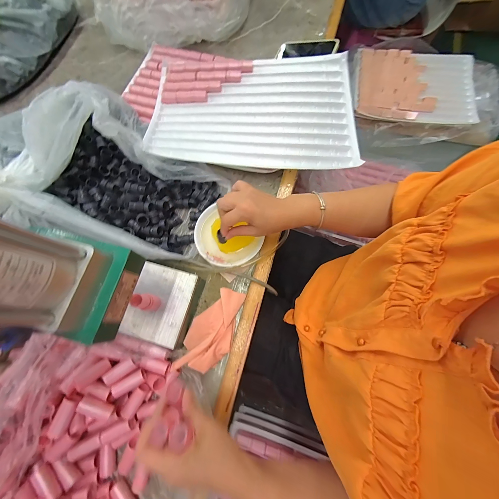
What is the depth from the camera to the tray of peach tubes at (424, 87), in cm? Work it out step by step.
Edge pixels: (353, 84), (474, 93)
True size across the view: about 42.9 cm
Size in the image = sqrt((474 - 353)^2 + (93 - 84)^2) = 121 px
Focal length: about 220 px
Distance = focal length * true size / size in the image = 220 * 42.9 / 121 = 78.0 cm
